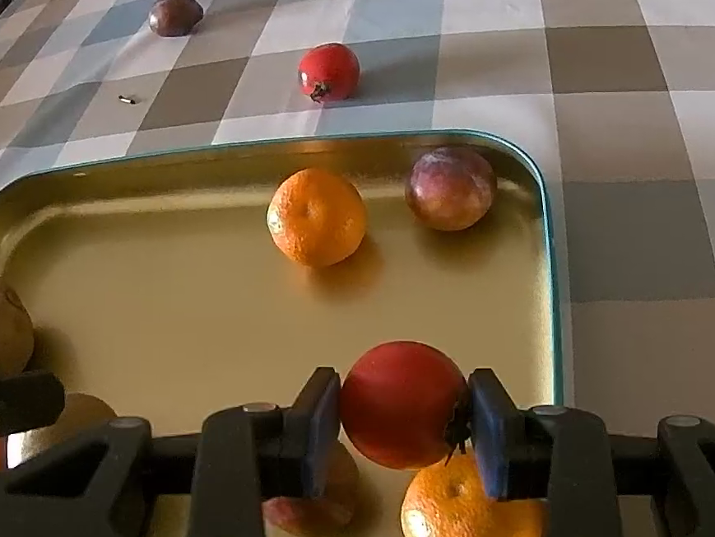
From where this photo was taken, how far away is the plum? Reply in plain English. 0.248 meters from the camera.
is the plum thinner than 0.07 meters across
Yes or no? yes
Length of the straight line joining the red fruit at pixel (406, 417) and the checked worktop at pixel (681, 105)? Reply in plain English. It's about 0.244 meters.
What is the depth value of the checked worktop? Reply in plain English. Close to 0.294 meters.
